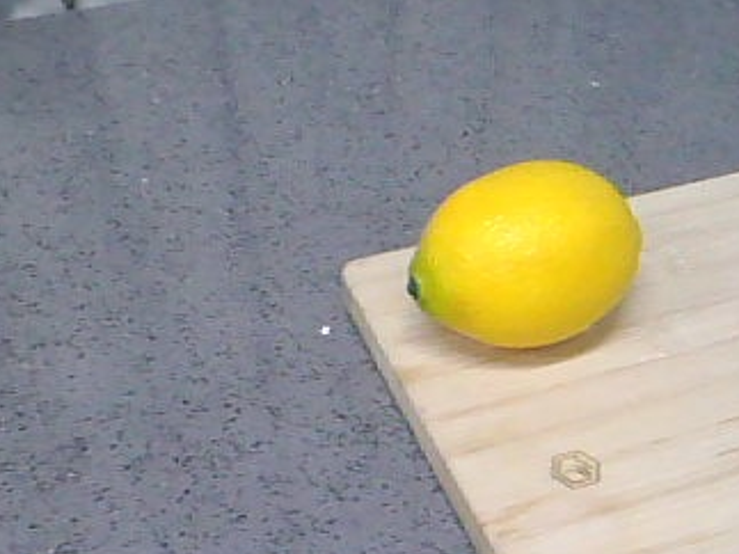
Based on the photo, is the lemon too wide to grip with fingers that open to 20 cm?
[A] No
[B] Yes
A
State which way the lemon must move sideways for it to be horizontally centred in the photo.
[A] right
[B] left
B
